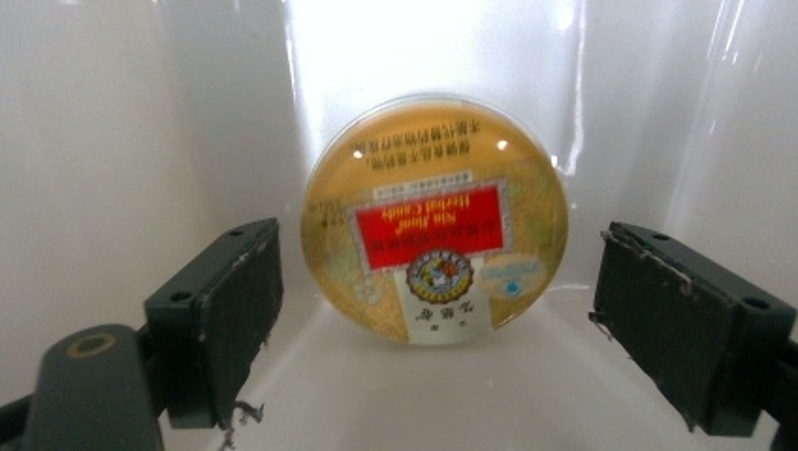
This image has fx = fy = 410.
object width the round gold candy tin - 71 mm.
